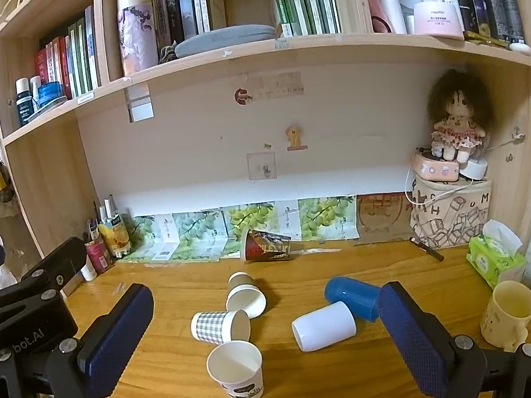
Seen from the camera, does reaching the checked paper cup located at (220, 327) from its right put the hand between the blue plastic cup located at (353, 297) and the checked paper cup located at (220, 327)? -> yes
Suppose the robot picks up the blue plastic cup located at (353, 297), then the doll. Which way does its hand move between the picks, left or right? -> right
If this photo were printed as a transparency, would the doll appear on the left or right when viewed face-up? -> right
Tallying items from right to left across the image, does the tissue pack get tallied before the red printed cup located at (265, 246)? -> yes
